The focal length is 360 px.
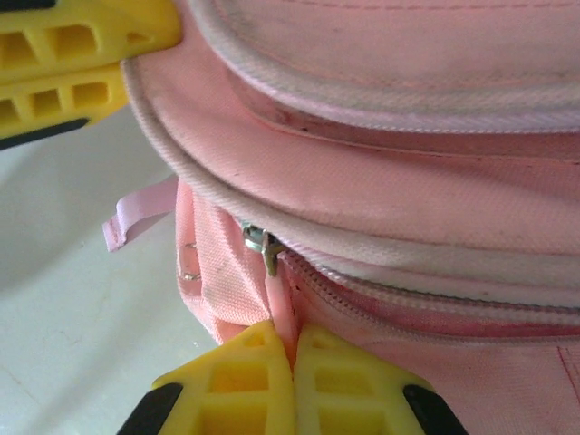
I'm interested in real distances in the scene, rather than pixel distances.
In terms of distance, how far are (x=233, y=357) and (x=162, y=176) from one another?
0.22 m

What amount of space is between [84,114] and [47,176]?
0.25 meters

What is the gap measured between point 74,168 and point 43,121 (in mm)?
225

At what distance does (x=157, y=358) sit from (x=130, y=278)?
6.1 centimetres

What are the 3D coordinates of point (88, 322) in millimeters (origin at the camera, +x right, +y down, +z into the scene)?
(-147, 79, 261)

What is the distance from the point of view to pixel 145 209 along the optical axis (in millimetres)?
253

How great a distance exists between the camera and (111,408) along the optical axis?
239mm

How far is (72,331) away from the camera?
0.862 ft

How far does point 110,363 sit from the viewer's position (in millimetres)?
248

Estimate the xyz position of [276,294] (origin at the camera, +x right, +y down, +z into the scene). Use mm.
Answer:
(-2, 19, 84)

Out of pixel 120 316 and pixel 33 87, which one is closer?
pixel 33 87

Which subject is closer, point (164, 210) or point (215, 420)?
point (215, 420)

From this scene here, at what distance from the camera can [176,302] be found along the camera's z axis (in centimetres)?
24.4

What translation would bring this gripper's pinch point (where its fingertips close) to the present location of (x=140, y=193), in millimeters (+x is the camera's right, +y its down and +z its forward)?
(-108, -50, 162)

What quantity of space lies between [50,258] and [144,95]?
25.5 cm

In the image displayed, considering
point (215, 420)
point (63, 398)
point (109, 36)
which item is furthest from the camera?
point (63, 398)

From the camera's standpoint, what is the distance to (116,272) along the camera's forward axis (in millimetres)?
264

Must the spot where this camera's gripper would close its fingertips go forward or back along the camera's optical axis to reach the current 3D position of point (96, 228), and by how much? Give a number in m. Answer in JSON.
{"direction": "forward", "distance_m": 0.185}

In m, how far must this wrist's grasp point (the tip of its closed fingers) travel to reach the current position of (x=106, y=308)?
0.22

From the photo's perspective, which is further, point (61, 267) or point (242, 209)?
point (61, 267)

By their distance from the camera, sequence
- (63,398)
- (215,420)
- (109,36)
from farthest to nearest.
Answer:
(63,398), (109,36), (215,420)

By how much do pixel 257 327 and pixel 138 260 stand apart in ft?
0.66

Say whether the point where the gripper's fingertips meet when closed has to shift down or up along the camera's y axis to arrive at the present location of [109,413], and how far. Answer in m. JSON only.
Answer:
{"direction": "down", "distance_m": 0.100}

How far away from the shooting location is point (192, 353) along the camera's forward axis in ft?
0.76

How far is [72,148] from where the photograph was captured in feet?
1.01

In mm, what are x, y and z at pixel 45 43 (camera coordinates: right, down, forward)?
(-57, -41, 84)

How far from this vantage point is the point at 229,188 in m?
0.08
